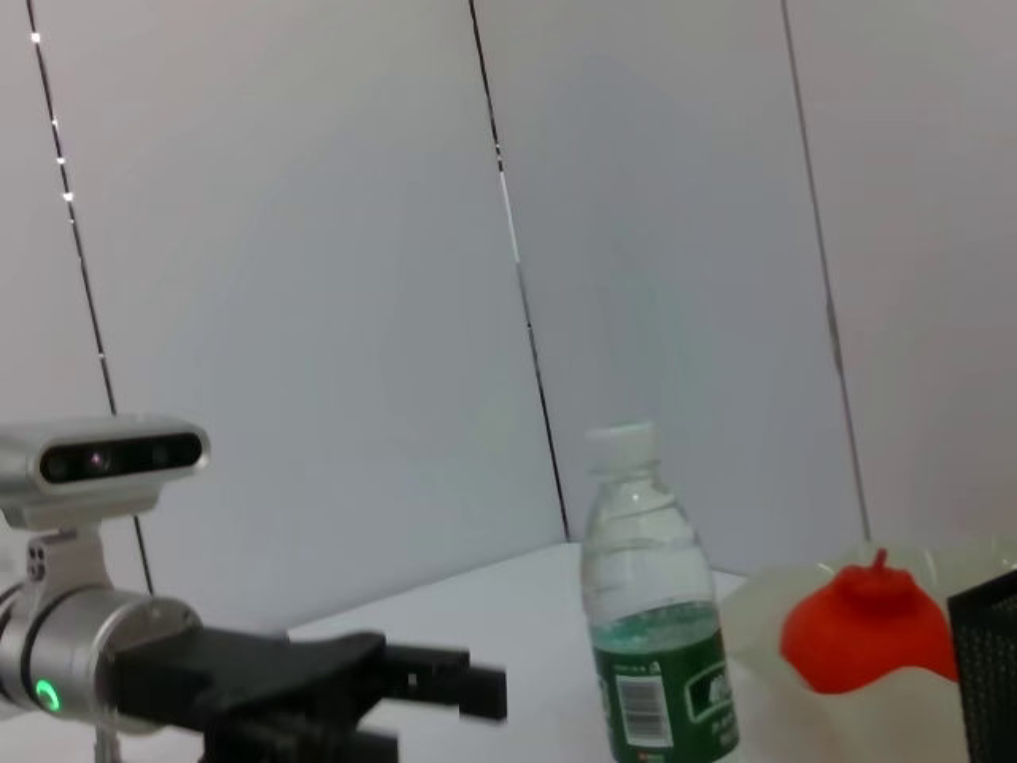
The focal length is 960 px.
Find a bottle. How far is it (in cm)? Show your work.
Position in the image: (647, 580)
Edges: (584, 610), (714, 588)
Apparent size = √((714 - 584)² + (610 - 588)²) = 132 px
Real size ≈ 5.9 cm
Depth = focal length × real size / apparent size = 960 × 5.9 / 132 = 42.9 cm
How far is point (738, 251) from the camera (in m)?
0.712
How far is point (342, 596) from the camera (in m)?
0.893
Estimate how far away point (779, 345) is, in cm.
69.3
